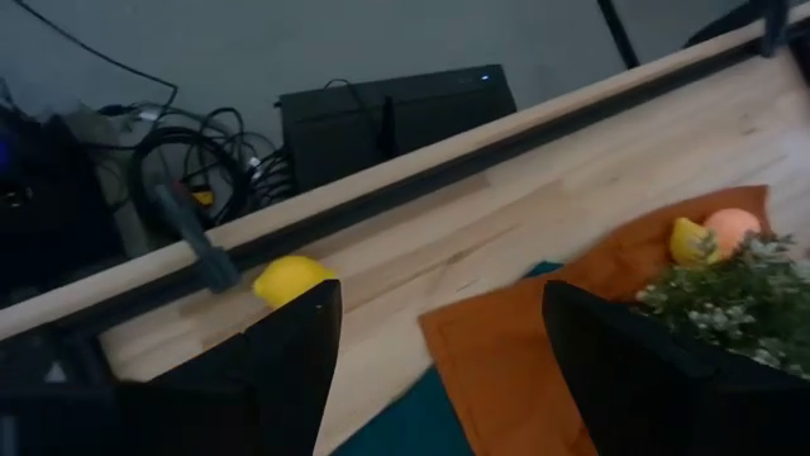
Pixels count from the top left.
To be level with the yellow lemon at 292,278, the gripper must still advance 18.1cm.
The lateral offset of the yellow lemon at 292,278 from the gripper fingertips is 9.7cm to the left.
